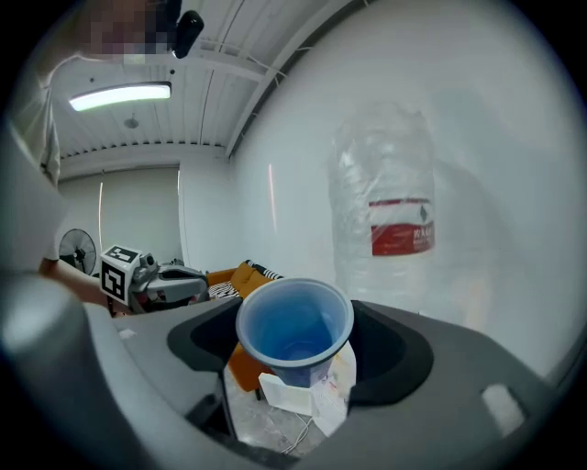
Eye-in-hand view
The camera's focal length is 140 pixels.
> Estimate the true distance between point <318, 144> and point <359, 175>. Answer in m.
0.769 metres
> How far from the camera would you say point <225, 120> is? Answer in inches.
70.0 inches
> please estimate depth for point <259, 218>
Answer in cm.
169.1 centimetres
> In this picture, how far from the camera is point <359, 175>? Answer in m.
0.251 metres
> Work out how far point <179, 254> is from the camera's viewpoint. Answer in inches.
85.9 inches
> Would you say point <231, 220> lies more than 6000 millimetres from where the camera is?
no
